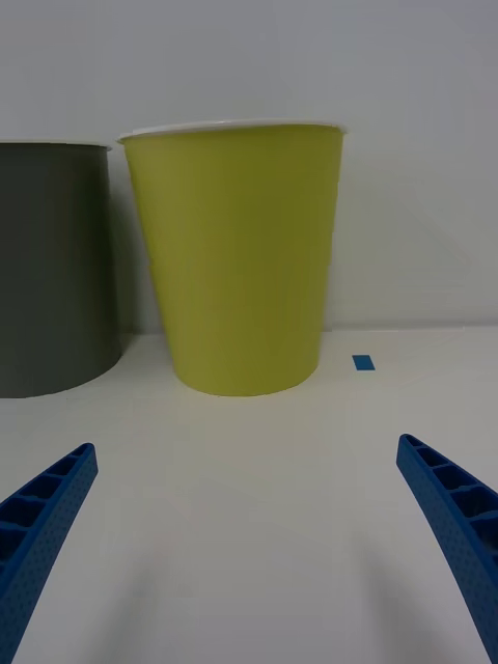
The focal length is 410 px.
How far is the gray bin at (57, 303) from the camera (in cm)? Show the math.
Real size ≈ 23.0 cm
Edge pixels: (60, 144), (60, 390)
Apparent size = 390 − 144 = 246 px
Depth = focal length × real size / apparent size = 410 × 23.0 / 246 = 38.3 cm
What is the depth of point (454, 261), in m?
0.504
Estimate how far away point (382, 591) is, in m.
0.198
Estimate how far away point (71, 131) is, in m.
0.461
